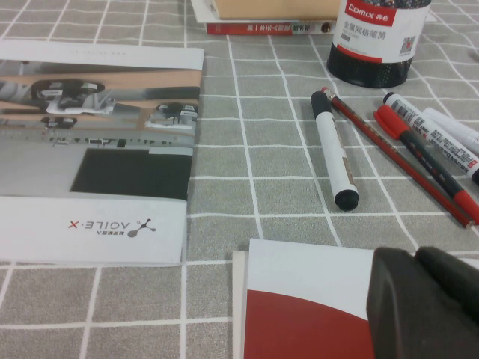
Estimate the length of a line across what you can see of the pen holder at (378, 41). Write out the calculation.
Physical size: about 7.8 cm
Opposite edges: (335, 29), (415, 47)
Size in the image = sqrt((415 - 335)^2 + (47 - 29)^2) = 82 px
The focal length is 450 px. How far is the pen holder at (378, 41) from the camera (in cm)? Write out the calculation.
Distance from the camera = focal length * physical size / size in the image = 450 * 7.8 / 82 = 42.8 cm
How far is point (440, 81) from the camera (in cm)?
46.7
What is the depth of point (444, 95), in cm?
44.5
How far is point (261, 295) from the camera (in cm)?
25.0
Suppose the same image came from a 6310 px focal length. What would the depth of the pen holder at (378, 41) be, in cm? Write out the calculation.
Distance from the camera = focal length * physical size / size in the image = 6310 * 7.8 / 82 = 600.2 cm
